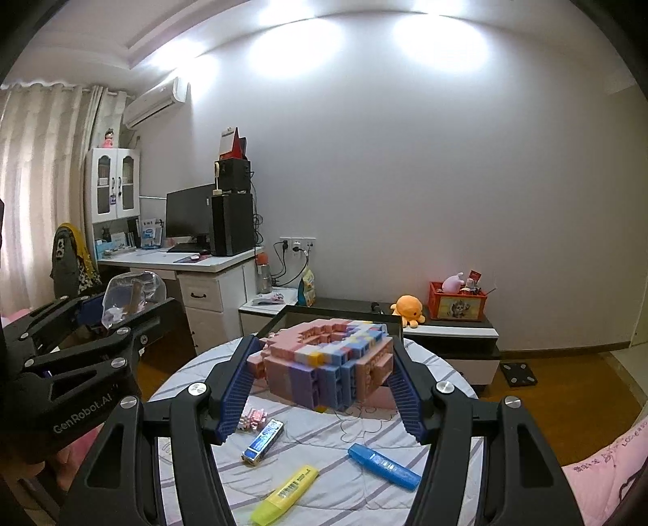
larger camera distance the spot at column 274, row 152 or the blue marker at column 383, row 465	the spot at column 274, row 152
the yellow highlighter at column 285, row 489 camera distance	0.20 metres
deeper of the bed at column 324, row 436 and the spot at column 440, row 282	the spot at column 440, row 282
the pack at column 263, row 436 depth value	0.28 metres
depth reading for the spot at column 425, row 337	1.15 metres
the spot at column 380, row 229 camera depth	1.44 metres
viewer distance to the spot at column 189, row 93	1.50 metres
